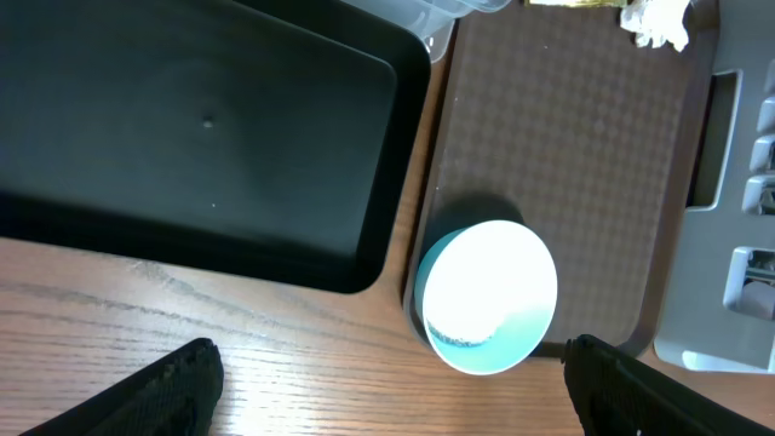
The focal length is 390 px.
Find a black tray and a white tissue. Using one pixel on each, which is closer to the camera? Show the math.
Black tray: at (211, 116), depth: about 26.5 cm
White tissue: at (652, 17), depth: about 35.6 cm
Comparison: 26.5 < 35.6
Closer: black tray
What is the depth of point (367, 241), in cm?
30.0
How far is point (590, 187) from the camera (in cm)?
38.2
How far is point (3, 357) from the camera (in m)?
0.236
